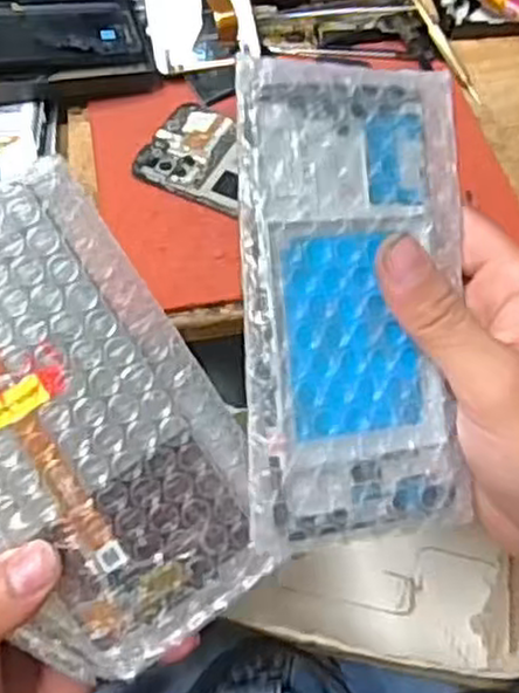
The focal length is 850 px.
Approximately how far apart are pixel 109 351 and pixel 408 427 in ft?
0.36

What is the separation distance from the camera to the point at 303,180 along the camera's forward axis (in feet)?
0.96

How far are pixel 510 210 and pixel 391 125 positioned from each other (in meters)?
0.24

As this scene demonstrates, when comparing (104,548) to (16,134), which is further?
(16,134)

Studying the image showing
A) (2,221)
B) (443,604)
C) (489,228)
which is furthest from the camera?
(443,604)

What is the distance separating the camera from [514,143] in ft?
1.80

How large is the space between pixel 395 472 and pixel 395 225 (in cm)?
8.8

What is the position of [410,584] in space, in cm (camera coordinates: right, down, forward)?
(8.2, 12.8, 47.5)

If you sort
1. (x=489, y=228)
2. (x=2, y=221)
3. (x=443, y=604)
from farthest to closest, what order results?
(x=443, y=604) → (x=489, y=228) → (x=2, y=221)

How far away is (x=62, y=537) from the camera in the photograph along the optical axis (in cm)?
30.2

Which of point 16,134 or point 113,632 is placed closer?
point 113,632

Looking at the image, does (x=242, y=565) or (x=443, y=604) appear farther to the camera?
(x=443, y=604)

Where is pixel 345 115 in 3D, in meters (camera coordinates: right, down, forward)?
(0.030, -0.081, 0.293)

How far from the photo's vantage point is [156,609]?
313 millimetres

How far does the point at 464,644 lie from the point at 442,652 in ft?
0.04

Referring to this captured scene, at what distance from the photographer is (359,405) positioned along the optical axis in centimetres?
30.1

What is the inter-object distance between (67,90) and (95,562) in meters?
0.35

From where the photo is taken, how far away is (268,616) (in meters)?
0.47

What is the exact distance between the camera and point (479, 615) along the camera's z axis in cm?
46.2

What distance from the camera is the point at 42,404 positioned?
0.30 meters

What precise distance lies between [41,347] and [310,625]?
0.25 meters

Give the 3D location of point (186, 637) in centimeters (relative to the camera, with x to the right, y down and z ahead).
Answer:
(-2.6, 10.4, 31.7)

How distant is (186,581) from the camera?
0.32 m
